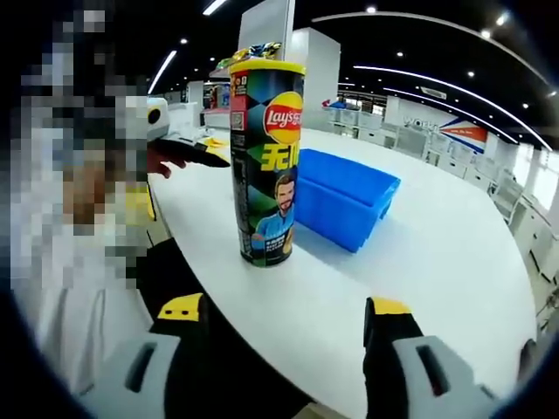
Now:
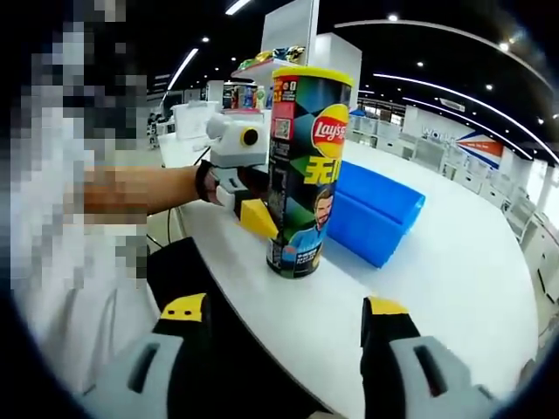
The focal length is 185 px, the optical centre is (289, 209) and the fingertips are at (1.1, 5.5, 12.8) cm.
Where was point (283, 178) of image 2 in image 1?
[242, 167]
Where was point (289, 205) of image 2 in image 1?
[250, 193]
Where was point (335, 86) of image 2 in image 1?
[286, 76]
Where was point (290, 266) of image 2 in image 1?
[261, 254]
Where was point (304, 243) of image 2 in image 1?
[270, 229]
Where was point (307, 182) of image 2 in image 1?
[265, 169]
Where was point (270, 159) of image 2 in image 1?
[231, 151]
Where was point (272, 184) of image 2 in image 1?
[235, 175]
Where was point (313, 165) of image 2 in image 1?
[268, 152]
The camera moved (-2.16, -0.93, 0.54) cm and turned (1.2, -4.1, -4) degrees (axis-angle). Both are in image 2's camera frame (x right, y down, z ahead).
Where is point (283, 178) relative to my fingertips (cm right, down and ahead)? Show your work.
Match in image 1: (242, 167)
Lens distortion: too large to triangulate
Depth by eye ≈ 14.8 cm
Right of the camera = (x - centre x) × depth / focal length = (283 - 289) × 14.8 / 185 = -0.5 cm
Down from the camera = (y - centre y) × depth / focal length = (178 - 209) × 14.8 / 185 = -2.5 cm
Offset = (right, down, depth) - fingertips = (-0.5, -2.5, 14.8) - (1.1, 5.5, 12.8) = (-1.6, -8.0, 2.0) cm
Between the fingers? no
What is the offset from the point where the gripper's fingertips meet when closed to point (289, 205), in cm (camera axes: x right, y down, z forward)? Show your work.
Match in image 1: (250, 193)
Lens distortion: small
Corrected for the turn = (250, 193) rotated by (-1.2, 4.1, 4) degrees = (265, 195)
Shift in x = 265 - 289 = -24 px
Pixels from centre = 265 - 289 = -24 px
Depth = (focal length × move right - pixels from centre × move ahead) / shift = (185 × (-2.16) - (-24) × 0.54) / (-24) = (-399.6 - (-12.96)) / (-24) = -386.64 / (-24) = 16.1 cm
Right of the camera = (x - centre x) × depth / focal length = (289 - 289) × 16.1 / 185 = 0.0 cm
Down from the camera = (y - centre y) × depth / focal length = (205 - 209) × 16.1 / 185 = -0.3 cm
Offset = (right, down, depth) - fingertips = (0.0, -0.3, 16.1) - (1.1, 5.5, 12.8) = (-1.1, -5.8, 3.3) cm
Between the fingers? no
